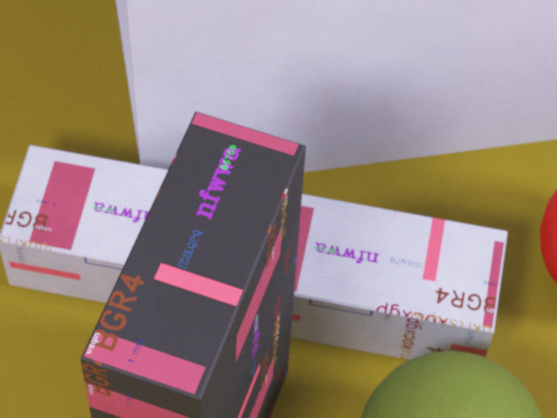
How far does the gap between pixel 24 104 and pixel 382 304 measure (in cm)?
19.6

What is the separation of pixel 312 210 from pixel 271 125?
4.3 cm

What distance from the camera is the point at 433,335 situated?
620 millimetres

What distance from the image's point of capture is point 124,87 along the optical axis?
707 mm

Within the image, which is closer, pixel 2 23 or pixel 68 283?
pixel 68 283

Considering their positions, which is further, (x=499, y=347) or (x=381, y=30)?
(x=499, y=347)

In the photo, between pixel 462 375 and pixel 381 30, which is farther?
pixel 381 30

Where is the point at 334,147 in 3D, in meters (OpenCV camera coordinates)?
(0.024, -0.026, 0.674)

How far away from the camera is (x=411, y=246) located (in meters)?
0.626

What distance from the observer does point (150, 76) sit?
1.991 feet

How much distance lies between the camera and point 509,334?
25.59 inches

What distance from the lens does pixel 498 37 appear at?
62.5 centimetres

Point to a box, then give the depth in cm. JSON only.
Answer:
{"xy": [205, 285], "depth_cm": 46.6}

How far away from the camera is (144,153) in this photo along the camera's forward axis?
0.653 m

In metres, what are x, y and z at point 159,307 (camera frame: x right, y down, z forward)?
(-0.035, 0.029, 0.461)

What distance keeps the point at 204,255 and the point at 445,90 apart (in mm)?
211

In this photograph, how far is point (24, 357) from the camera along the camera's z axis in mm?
638

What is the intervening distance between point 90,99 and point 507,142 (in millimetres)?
186
